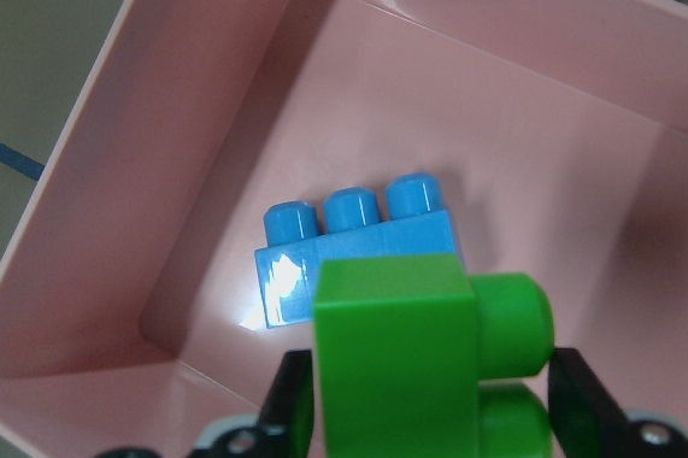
1. Along the line the hand is pointing, how far ahead of the fingertips does the glossy light blue three-stud brick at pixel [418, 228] lie?
A. 0.095 m
B. 0.046 m
A. 0.095 m
2. Is the gripper lined up with the glossy light blue three-stud brick to within 0.034 m?
A. No
B. Yes
B. Yes
